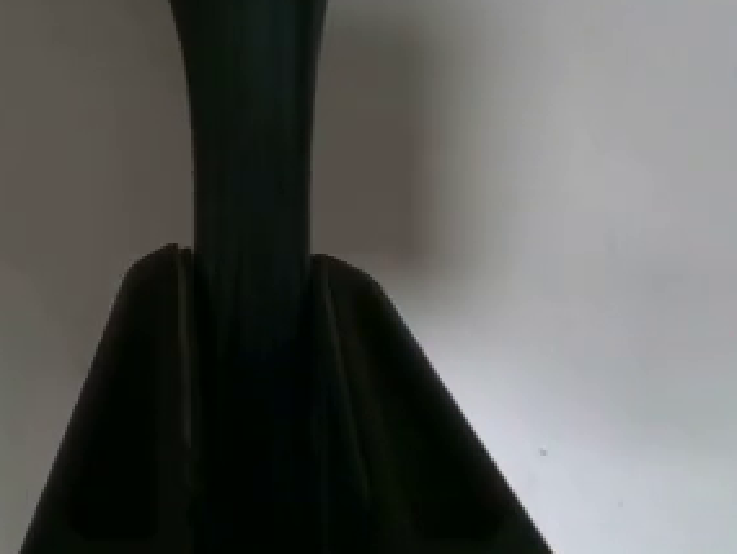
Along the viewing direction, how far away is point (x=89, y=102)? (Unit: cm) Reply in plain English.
Close to 14.1 centimeters.
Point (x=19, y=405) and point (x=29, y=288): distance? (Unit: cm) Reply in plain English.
2.3 centimeters or so.
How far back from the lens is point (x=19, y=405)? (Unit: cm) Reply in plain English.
Estimated at 15.1 centimeters.
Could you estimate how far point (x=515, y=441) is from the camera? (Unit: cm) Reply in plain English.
Depth: 16.3 centimeters.
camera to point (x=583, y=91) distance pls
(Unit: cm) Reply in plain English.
Its depth is about 15.1 centimeters.
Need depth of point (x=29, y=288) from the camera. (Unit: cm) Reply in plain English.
14.6 centimeters, roughly.
